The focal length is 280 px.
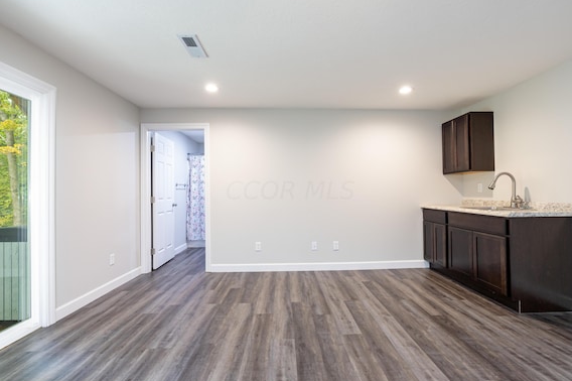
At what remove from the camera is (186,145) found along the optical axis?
6.04 m

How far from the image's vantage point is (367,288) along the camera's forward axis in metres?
3.31

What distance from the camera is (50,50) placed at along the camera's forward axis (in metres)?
2.48

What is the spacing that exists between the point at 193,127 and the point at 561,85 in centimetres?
440

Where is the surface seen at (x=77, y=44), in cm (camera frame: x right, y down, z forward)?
(-178, -124, 237)

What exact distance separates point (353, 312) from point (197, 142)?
5.41m

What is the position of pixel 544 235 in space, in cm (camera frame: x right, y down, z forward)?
(250, 43, 263)

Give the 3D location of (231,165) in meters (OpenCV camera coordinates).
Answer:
(-0.82, -0.37, 4.15)

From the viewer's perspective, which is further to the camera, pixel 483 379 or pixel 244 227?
pixel 244 227

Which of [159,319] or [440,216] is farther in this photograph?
[440,216]

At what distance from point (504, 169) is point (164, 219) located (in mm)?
5010

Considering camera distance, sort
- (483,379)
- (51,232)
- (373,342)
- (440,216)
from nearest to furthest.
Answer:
(483,379), (373,342), (51,232), (440,216)

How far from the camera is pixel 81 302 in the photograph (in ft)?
9.31

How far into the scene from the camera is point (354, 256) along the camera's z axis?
4.18 metres

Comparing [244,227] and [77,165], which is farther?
[244,227]

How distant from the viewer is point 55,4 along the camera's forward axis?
6.10 feet

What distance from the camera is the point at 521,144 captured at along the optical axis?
10.5 ft

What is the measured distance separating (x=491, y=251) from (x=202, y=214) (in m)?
5.41

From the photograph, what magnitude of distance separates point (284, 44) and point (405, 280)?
3.16m

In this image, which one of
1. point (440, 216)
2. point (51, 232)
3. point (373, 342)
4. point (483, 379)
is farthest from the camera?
point (440, 216)

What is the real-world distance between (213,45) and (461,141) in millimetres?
3409

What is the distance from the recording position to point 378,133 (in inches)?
166

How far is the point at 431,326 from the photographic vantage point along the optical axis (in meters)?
2.35
